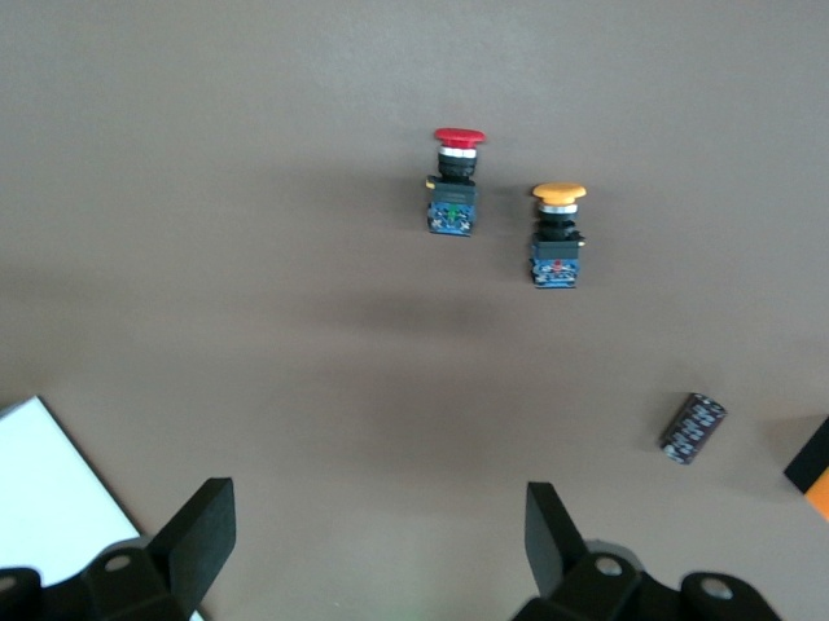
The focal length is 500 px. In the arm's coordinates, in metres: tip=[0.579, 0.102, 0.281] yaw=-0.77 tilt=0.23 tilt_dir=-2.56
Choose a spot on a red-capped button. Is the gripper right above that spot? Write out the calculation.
Red-capped button: at (456, 139)
Spot straight below the gripper: (417, 271)
Gap right in the image ≈ 0.032 m
Gap up in the image ≈ 0.109 m
Image right, in the arm's axes = (cos(yaw), sin(yaw)) = (cos(-0.77), sin(-0.77)) = (0.718, -0.696)
Image up, in the arm's axes = (-sin(yaw), cos(yaw)) = (0.696, 0.718)
Move = gap right × image right + gap up × image up = 0.032 × (0.718, -0.696) + 0.109 × (0.696, 0.718) = (0.099, 0.056) m
Goal = tip + move = (0.579, 0.102) + (0.099, 0.056) = (0.678, 0.158) m
Length of the move = √(0.099² + 0.056²) = 0.114 m
Lined up (within 0.02 m)? 0.114 ≥ 0.02, so no
